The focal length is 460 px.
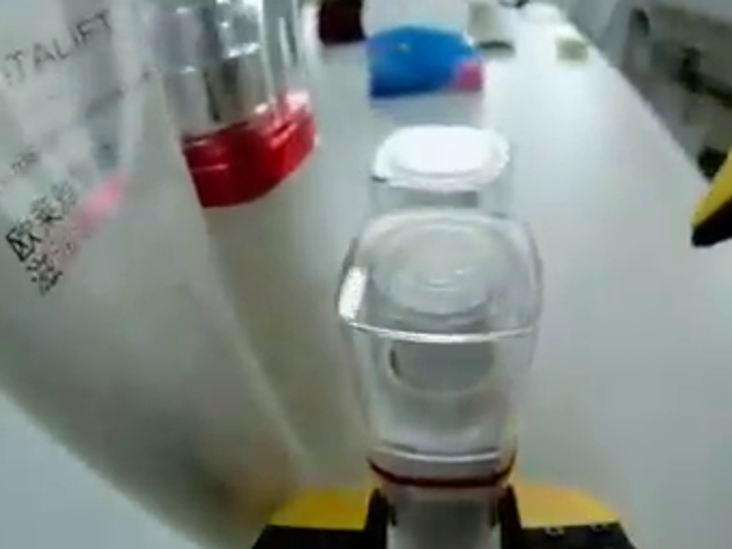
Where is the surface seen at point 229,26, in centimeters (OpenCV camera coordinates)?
(-3.0, -5.1, 8.2)

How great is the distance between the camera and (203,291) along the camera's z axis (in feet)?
0.24

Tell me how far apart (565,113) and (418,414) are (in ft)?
1.50

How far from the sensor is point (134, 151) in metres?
0.06

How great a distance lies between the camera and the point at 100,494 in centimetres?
16.3

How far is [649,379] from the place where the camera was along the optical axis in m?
0.18

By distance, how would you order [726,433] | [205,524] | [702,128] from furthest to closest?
1. [702,128]
2. [726,433]
3. [205,524]

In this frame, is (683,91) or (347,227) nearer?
(347,227)

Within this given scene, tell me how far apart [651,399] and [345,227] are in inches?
8.15

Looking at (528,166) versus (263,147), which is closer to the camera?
(263,147)

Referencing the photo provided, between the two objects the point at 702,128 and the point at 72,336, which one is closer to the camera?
the point at 72,336

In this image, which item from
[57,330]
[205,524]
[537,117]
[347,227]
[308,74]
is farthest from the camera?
[308,74]

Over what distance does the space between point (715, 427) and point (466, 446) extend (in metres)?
0.16

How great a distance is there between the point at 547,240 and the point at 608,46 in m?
1.99

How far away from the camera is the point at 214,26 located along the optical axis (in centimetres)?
8.0

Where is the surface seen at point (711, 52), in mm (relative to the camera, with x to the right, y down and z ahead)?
(1562, -1074, 1493)

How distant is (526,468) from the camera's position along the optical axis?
0.16 m

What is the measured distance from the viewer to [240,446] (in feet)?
0.27

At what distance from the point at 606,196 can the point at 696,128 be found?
1.92m

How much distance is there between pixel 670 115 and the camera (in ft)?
5.33

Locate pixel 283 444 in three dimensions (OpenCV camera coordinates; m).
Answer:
(-0.021, 0.040, 0.103)

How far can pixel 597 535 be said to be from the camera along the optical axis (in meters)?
0.07

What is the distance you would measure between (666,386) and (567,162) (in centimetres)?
22.4
